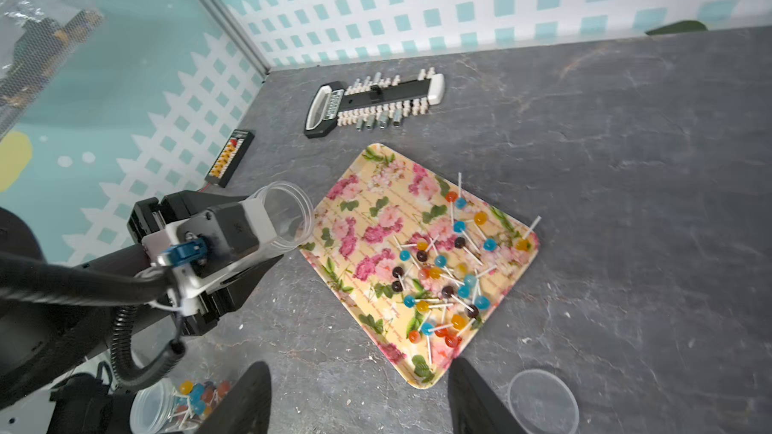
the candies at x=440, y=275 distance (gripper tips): 280 millimeters
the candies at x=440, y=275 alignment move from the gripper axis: right: 102 millimeters / down: 126 millimeters
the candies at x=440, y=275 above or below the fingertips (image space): above
